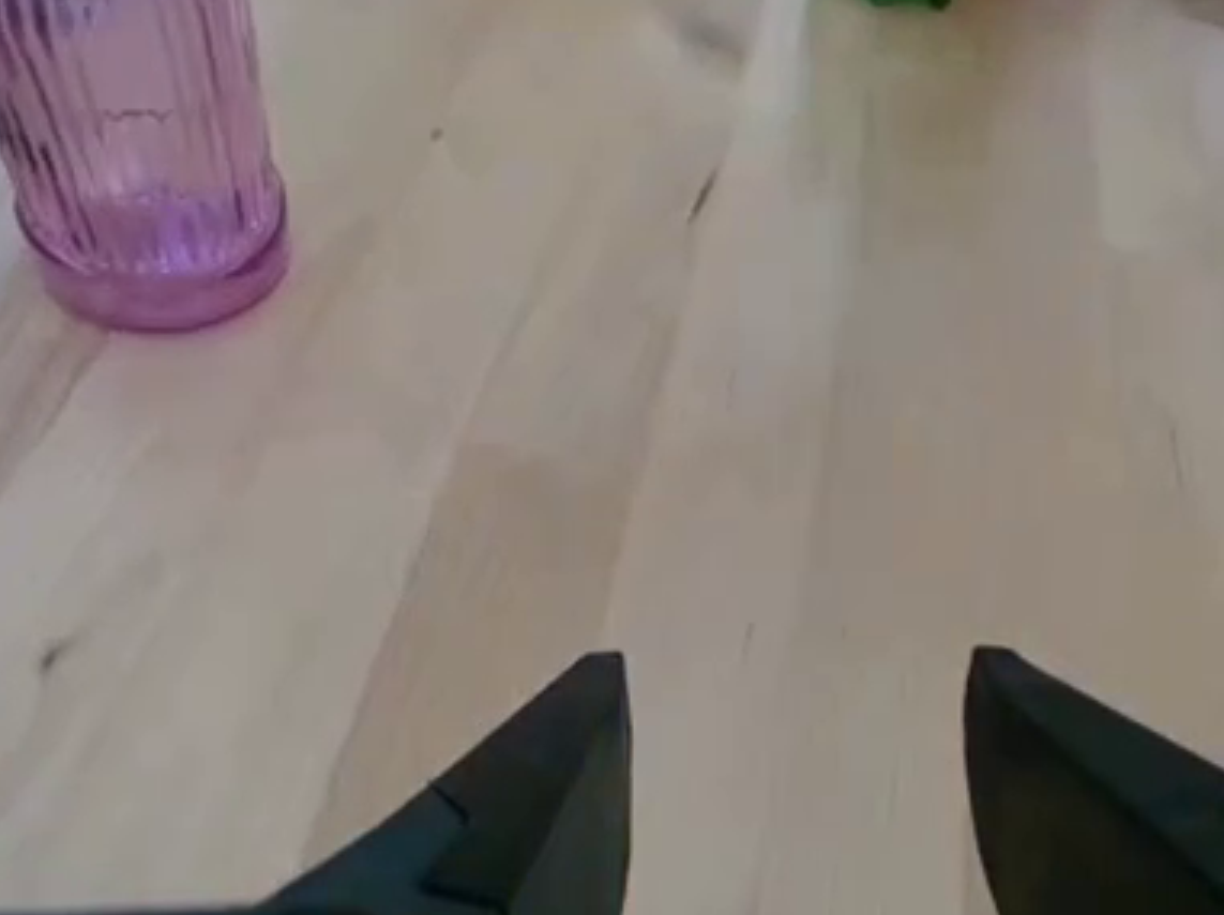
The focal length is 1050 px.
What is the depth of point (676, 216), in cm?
33.7
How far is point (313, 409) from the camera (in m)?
0.27
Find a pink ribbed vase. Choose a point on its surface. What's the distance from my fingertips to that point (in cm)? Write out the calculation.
Where the fingertips would meet: pixel (786, 710), depth ≈ 10.9 cm
Pink ribbed vase: pixel (104, 36), depth ≈ 21.2 cm
Ahead = object depth - fingertip depth = 21.2 - 10.9 = 10.3 cm
Right of the fingertips ≈ -12.9 cm
Down from the fingertips ≈ -12.0 cm
Total distance = √(ahead² + right² + down²) = √(10.3² + (-12.9)² + (-12.0)²) = 20.4 cm
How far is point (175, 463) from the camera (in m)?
0.25
